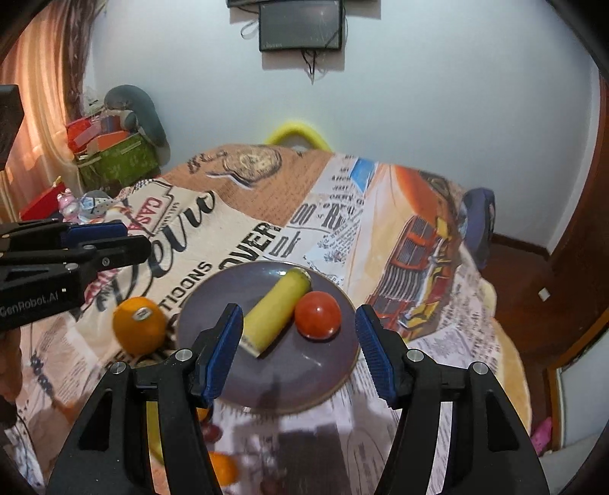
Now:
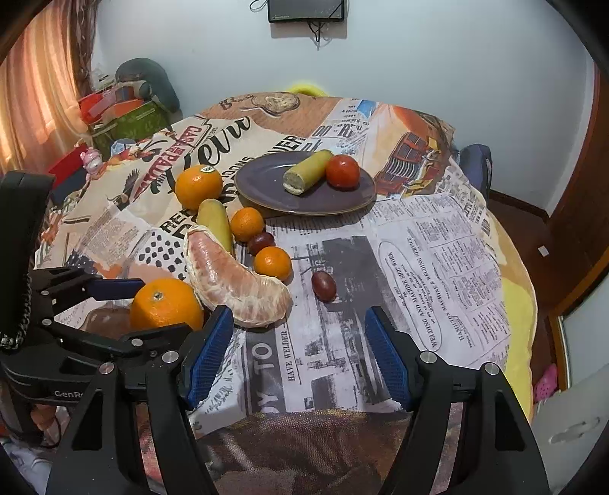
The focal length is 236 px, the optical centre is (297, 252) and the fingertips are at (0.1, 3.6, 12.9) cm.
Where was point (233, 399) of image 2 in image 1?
out of view
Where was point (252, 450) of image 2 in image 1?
out of view
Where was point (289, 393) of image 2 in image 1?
out of view
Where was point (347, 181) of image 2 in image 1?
[321, 334]
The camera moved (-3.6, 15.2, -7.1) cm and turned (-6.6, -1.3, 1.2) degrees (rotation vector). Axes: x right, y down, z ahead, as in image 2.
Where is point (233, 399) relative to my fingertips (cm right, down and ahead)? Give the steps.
Match in image 1: out of view, so can't triangulate
Depth by eye ≈ 13.8 cm
Right of the camera ≈ -4.5 cm
Down from the camera ≈ 10.4 cm
Offset = (right, down, depth) − fingertips = (-4.5, 10.4, 13.8) − (0.1, 3.6, 12.9) = (-4.6, 6.8, 0.9) cm
Would the fingertips close on that exact spot? no
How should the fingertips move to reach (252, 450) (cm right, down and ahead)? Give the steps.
Match in image 1: out of view, so can't triangulate
Depth by eye ≈ 11.0 cm
Right of the camera ≈ -2.9 cm
Down from the camera ≈ 12.8 cm
Offset = (right, down, depth) − fingertips = (-2.9, 12.8, 11.0) − (0.1, 3.6, 12.9) = (-3.0, 9.2, -1.9) cm
Would the fingertips close on that exact spot? no
